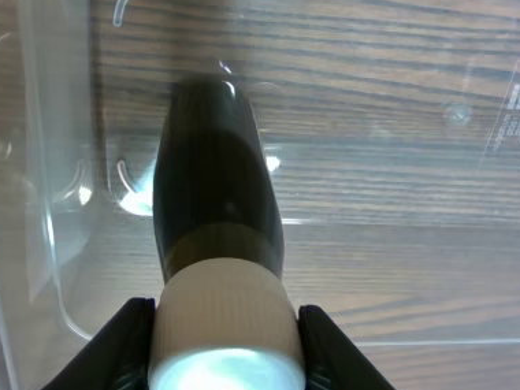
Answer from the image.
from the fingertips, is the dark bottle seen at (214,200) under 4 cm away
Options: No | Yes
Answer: Yes
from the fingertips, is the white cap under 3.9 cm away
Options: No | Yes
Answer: Yes
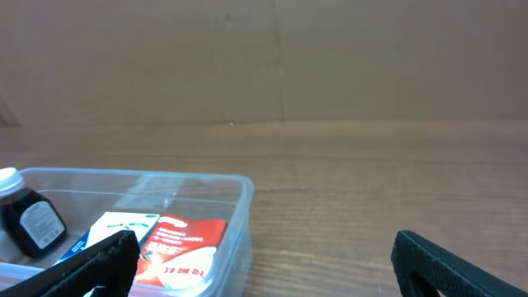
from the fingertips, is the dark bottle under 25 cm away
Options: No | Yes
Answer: No
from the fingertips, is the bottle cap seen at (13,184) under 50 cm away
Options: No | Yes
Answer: Yes
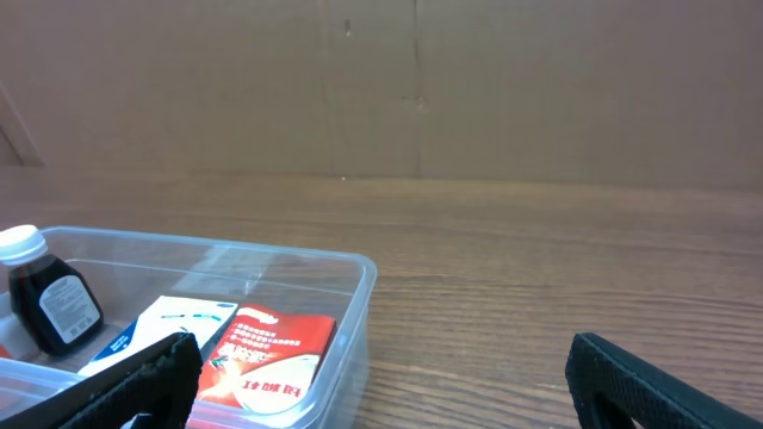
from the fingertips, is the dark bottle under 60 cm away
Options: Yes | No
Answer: Yes
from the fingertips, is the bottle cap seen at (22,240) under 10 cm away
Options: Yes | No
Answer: No
